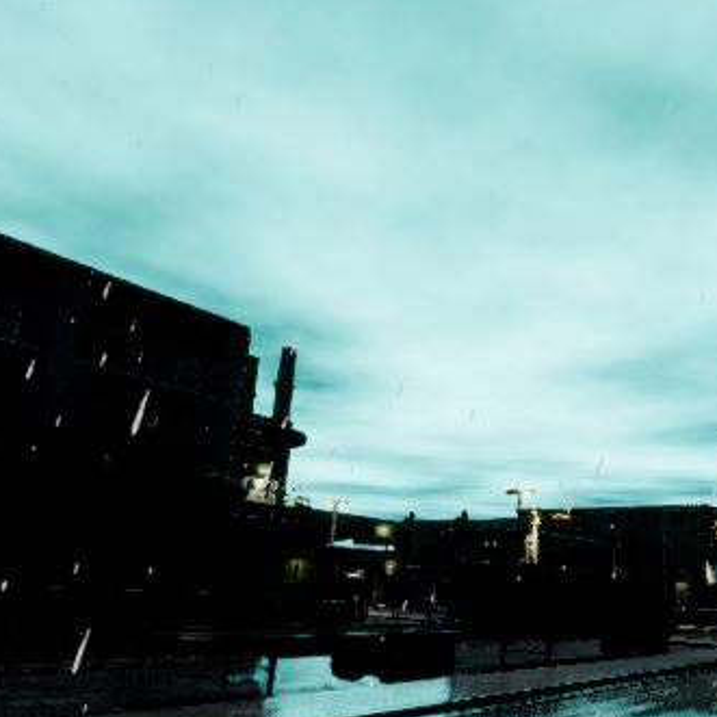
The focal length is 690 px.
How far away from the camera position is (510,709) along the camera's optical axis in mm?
15850

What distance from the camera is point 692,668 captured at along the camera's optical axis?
24.8 meters

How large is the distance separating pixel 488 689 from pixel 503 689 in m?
0.43

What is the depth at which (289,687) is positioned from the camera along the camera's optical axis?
19834mm

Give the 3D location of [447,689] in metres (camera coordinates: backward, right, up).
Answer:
(-16.95, 2.35, -8.65)

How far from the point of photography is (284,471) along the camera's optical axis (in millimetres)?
57415

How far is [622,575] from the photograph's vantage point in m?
30.0

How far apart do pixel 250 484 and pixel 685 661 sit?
3611cm

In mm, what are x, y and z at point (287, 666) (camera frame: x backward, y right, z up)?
(-22849, -2145, -10427)

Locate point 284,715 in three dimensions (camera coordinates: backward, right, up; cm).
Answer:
(-1321, -129, -700)

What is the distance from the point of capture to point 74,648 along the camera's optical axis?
22621 mm

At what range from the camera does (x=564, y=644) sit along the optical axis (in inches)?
1396

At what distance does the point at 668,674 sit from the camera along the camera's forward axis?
23149mm

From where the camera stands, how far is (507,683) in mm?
18417
